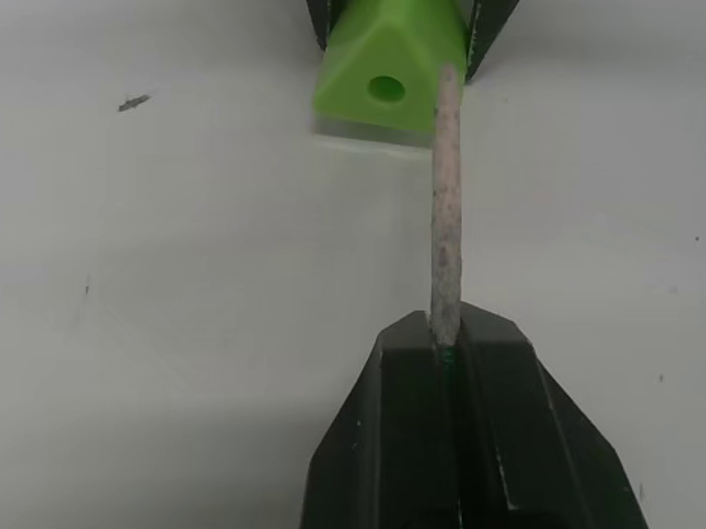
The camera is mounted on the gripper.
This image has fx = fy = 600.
[request] Compute the depth of the surface at [297, 65] in camera coordinates. Answer in a sentence.
[reply] The distance from the camera to the surface at [297, 65] is 5.5 inches.
[request] Give the depth of the surface at [258, 48] relative to the camera. Answer in a sentence.
[reply] The distance from the camera to the surface at [258, 48] comes out to 5.6 inches.
[request] Determine whether the surface at [518, 454] is positioned farther from the camera than the surface at [386, 228].
[reply] no
[request] For this image, determine the depth of the surface at [613, 226]. Answer in a sentence.
[reply] The surface at [613, 226] lies at roughly 4.6 inches from the camera.
[request] Distance, the surface at [297, 65] to the surface at [518, 454]? Answer in a sentence.
[reply] The surface at [297, 65] and the surface at [518, 454] sit about 4.2 inches from each other.
